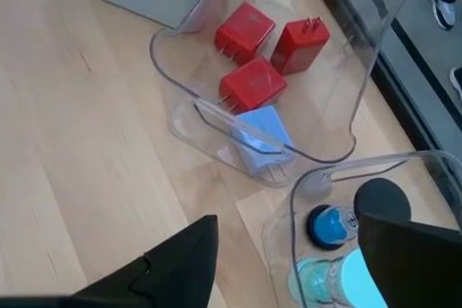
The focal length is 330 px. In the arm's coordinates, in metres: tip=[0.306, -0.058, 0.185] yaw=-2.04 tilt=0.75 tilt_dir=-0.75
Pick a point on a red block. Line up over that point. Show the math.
Red block: pixel (304, 38)
Where the gripper would land: (217, 270)
Gap right in the picture ~ 0.070 m
Gap up in the picture ~ 0.228 m
Picture right, in the arm's axes = (cos(yaw), sin(yaw)) = (cos(-2.04), sin(-2.04)) = (-0.452, -0.892)
Picture up, in the arm's axes = (-sin(yaw), cos(yaw)) = (0.892, -0.452)
Move = gap right * picture right + gap up * picture up = 0.070 * (-0.452, -0.892) + 0.228 * (0.892, -0.452) = (0.172, -0.165) m
Goal = tip + move = (0.306, -0.058) + (0.172, -0.165) = (0.478, -0.223) m
Distance to move = sqrt(0.172**2 + (-0.165)**2) = 0.238 m
Lined up before the move (within 0.02 m)? 0.238 >= 0.02, so no
